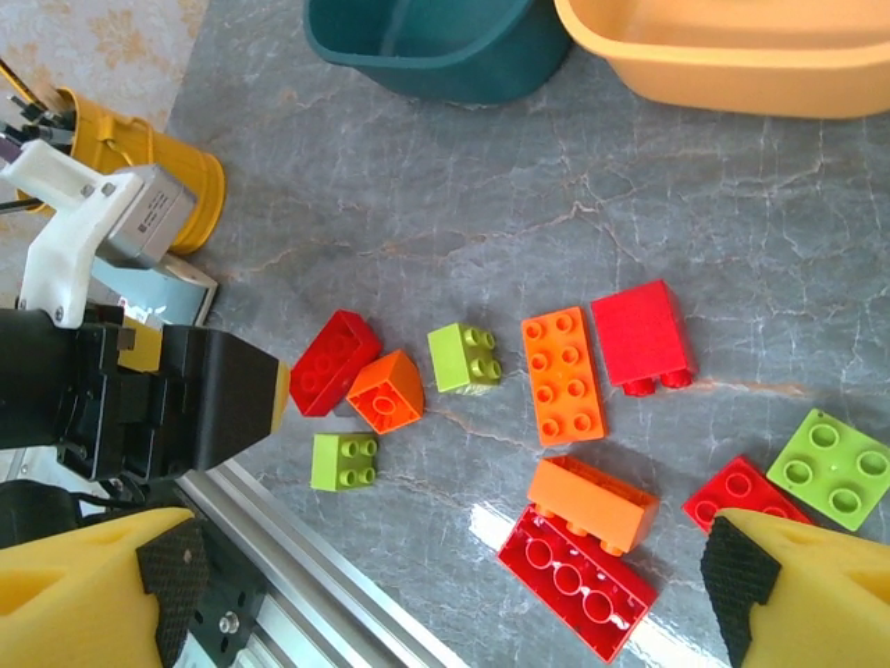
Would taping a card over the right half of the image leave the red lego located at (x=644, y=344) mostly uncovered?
No
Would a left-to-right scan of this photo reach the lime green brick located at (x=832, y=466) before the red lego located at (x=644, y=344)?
No
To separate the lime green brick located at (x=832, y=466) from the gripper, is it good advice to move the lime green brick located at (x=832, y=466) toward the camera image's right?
Yes
